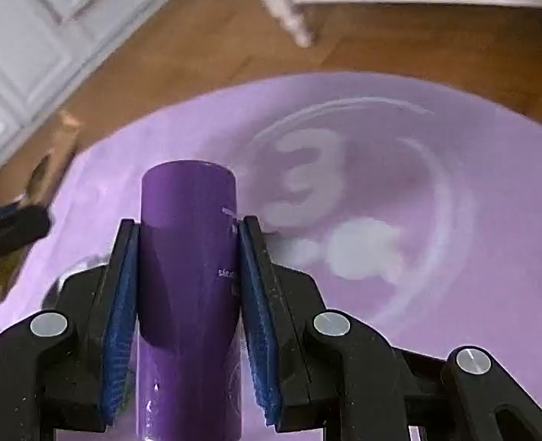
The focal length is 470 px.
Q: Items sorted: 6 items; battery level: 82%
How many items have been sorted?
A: 6 items have been sorted.
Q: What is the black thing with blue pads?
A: A robot gripper
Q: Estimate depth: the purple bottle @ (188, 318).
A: Maybe 10.5 cm.
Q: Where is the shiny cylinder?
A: It is between the two fingers of the gripper.
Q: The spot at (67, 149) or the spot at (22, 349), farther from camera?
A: Probably the spot at (67, 149).
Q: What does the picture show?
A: A black gripper with blue pads holds a shiny purple cylindrical object over a light purple surface with white markings.
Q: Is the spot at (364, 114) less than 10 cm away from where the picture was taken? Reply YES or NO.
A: NO.
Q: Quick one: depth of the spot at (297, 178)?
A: 25.7 cm.
